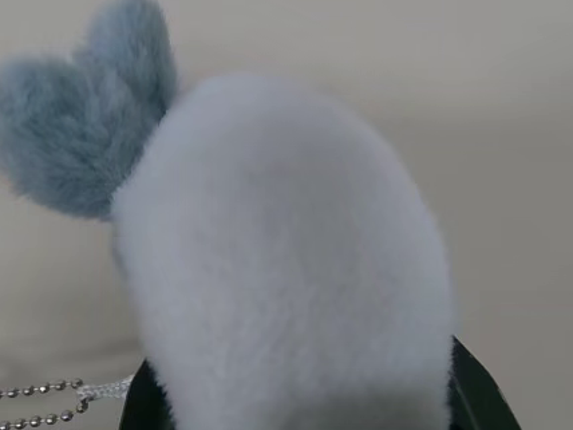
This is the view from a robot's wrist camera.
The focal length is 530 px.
Q: how far away is pixel (478, 403) from the camera in this shot
I need it in inches. Leave out the unit.
A: 2.7
Q: how far away is pixel (446, 290) from the camera in this shot
I need it in inches. Leave out the unit.
A: 2.7
Q: how far away is pixel (411, 221) from the camera in this shot
I need it in inches. Leave out the unit.
A: 2.6
Q: how far away is pixel (226, 206) from the camera in this shot
I need it in inches. Leave out the unit.
A: 2.3
Q: how far away is pixel (474, 391) from the camera in this shot
I need it in inches. Leave out the unit.
A: 2.7
Q: how far away is pixel (54, 123) from the camera in this shot
I need it in inches. Leave out the unit.
A: 3.0
